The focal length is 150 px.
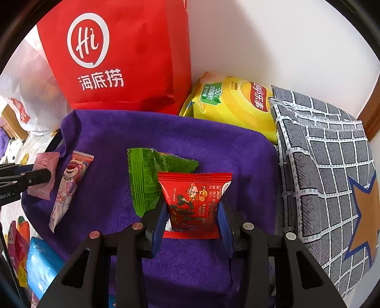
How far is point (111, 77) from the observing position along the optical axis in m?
0.142

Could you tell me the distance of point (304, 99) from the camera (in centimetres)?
16.8

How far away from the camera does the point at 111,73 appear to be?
0.447 feet

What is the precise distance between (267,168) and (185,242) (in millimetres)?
112

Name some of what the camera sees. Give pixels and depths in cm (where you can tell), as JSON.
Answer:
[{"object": "yellow crisp bag", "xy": [233, 104], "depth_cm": 18.0}, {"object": "red bag", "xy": [123, 56], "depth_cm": 11.7}, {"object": "green snack packet", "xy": [148, 175], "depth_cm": 11.3}, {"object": "grey grid-patterned cushion", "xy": [327, 166]}, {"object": "red snack packet", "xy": [194, 201], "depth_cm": 10.1}]

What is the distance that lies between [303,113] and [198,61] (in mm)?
192

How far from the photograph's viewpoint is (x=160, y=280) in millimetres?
104

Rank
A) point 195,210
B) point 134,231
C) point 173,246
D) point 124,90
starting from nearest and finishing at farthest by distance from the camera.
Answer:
point 134,231 → point 195,210 → point 173,246 → point 124,90

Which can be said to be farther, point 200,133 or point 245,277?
point 200,133

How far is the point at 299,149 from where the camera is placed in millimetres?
116

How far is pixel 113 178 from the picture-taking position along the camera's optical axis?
16.2 centimetres

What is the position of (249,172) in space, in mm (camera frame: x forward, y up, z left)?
(148, -13, -61)

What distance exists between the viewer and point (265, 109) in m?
0.183

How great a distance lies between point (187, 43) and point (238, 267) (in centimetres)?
27.9

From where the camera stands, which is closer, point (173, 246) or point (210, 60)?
point (173, 246)

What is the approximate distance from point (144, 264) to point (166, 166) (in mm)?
102

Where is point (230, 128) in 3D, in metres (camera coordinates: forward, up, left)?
(0.166, 0.038, -0.044)

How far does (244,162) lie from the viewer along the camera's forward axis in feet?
0.517
